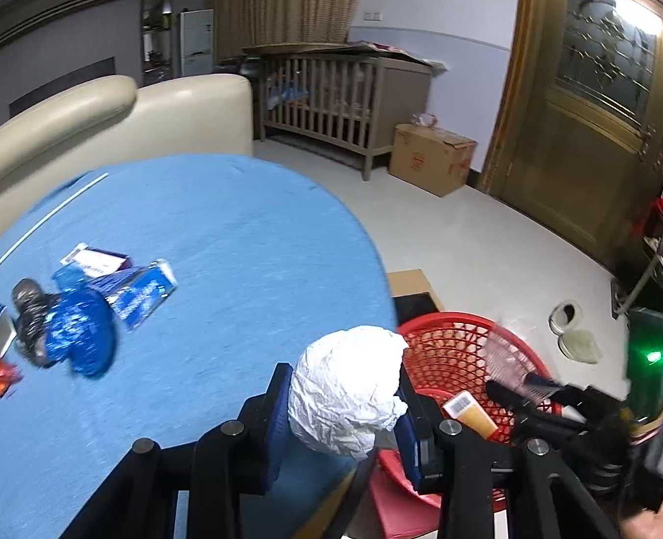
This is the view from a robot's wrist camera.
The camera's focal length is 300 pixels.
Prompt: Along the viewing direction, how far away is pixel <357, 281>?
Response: 0.31 metres

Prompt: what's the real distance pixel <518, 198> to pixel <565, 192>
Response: 0.38 metres

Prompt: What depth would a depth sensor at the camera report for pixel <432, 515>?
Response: 0.25 metres

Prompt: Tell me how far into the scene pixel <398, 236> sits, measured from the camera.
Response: 1.46 metres

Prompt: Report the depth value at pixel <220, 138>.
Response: 0.79 metres

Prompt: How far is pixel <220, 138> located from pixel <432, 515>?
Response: 0.97 metres

